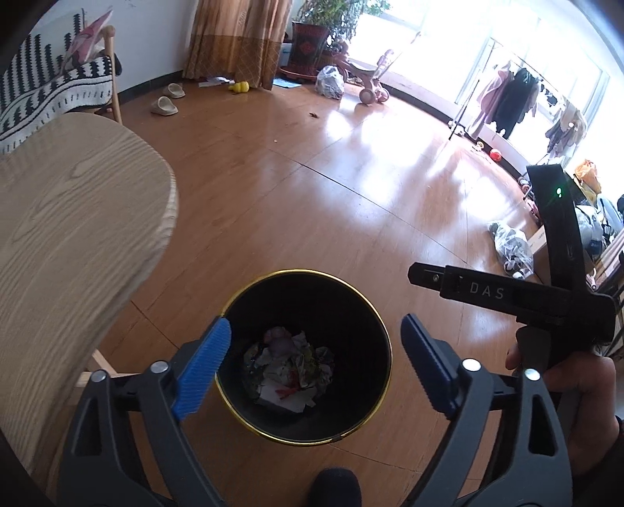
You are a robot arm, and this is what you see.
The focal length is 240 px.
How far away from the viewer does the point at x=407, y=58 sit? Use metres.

2.025

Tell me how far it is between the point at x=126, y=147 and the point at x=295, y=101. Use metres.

1.585

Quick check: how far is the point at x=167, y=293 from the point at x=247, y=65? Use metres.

1.680

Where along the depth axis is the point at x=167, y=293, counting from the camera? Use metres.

0.524

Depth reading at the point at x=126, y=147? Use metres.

0.164

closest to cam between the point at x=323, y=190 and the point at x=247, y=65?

point at x=323, y=190

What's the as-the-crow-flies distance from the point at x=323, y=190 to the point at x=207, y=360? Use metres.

0.857

